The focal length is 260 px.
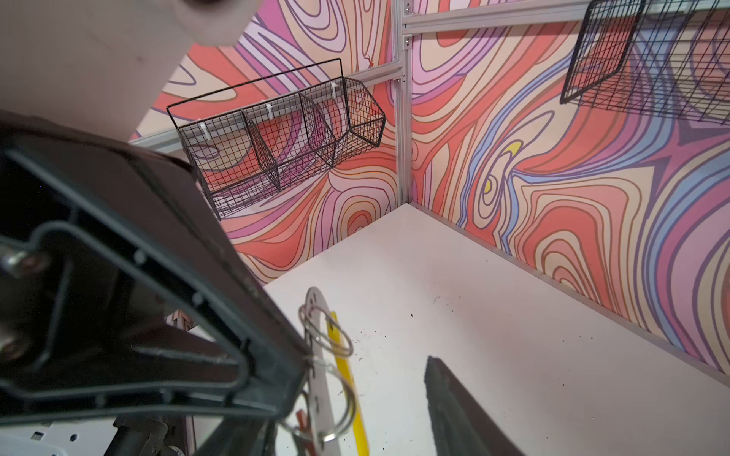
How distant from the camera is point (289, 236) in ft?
2.334

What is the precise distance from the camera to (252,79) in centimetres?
50.5

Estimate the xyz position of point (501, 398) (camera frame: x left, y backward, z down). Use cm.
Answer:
(-24.1, -40.6, 25.5)

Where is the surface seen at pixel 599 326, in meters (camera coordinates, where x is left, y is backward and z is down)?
(-0.456, -0.468, 0.171)

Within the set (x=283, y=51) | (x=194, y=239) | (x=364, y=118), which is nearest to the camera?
(x=194, y=239)

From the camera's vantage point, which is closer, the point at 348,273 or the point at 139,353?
the point at 139,353

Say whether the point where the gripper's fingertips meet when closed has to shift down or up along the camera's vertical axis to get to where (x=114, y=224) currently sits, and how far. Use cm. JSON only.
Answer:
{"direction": "up", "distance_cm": 5.1}

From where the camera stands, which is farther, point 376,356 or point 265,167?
point 265,167

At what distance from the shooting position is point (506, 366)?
439 mm

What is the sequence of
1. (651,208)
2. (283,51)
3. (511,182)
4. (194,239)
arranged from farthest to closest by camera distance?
(511,182) → (283,51) → (651,208) → (194,239)

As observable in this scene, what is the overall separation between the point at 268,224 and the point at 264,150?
7.41 inches

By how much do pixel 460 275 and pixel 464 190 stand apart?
22.3cm

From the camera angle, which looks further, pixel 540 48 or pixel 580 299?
pixel 580 299

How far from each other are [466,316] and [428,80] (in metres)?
0.542

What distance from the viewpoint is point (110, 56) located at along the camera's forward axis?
67 millimetres

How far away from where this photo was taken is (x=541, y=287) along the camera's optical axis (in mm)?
545

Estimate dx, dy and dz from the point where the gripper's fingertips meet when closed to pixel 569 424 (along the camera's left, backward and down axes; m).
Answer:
(-0.320, -0.277, 0.218)

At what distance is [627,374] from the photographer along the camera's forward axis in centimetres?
40.7

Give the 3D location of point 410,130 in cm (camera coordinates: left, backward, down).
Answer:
(-18.0, -76.7, -27.3)

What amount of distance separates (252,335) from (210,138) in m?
0.526

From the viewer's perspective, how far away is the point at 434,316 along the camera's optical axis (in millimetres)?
529

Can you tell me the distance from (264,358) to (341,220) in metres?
0.732

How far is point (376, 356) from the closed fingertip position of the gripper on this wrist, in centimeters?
43.3

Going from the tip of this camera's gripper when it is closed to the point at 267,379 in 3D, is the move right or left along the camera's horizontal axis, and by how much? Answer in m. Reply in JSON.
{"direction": "left", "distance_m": 0.020}

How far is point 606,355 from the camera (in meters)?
0.432

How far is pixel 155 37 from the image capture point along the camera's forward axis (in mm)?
71

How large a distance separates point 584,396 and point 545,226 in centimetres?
29.8
